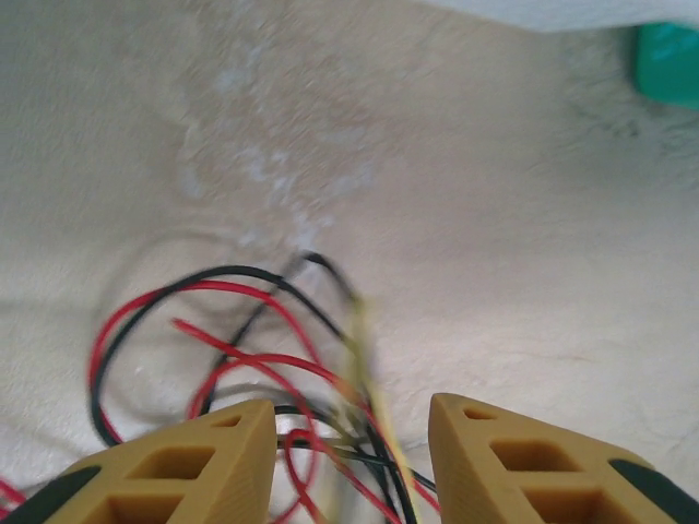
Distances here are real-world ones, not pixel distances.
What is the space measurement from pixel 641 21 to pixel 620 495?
17.7 centimetres

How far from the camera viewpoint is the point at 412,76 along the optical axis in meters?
0.184

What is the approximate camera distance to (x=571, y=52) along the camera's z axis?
22.3 cm

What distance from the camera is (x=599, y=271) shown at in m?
0.252

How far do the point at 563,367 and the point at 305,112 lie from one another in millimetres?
204

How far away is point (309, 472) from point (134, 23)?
0.184 m

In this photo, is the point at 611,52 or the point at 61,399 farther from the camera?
the point at 611,52

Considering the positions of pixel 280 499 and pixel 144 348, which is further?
pixel 280 499

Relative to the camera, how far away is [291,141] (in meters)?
0.165

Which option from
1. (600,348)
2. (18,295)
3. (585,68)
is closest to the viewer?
(18,295)

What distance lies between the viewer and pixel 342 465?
0.624 feet

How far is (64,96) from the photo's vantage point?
13.3 centimetres

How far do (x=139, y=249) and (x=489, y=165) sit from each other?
161mm

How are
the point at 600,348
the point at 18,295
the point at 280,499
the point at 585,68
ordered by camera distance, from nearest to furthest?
the point at 18,295 < the point at 280,499 < the point at 585,68 < the point at 600,348

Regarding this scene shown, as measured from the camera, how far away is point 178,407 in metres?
0.158

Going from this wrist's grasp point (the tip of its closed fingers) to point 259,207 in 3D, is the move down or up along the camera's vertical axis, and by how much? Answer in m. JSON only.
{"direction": "up", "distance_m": 0.054}

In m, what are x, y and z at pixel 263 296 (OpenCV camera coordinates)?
(-0.032, 0.015, 0.167)

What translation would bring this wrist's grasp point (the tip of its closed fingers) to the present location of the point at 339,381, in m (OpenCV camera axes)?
(-0.003, 0.019, 0.091)

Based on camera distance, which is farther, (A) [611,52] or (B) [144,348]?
(A) [611,52]

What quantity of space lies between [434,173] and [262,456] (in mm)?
147

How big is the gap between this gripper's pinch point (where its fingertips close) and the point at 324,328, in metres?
0.087

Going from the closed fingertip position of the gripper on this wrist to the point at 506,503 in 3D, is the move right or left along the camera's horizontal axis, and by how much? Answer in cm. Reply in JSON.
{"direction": "right", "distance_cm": 2.0}

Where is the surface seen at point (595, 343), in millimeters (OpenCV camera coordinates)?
(153, 51, 258)

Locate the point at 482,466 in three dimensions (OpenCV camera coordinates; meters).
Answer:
(0.020, 0.031, 0.063)

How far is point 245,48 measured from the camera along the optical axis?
0.154 metres

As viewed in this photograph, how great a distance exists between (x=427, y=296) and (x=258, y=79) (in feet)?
0.388

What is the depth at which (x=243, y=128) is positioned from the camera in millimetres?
157
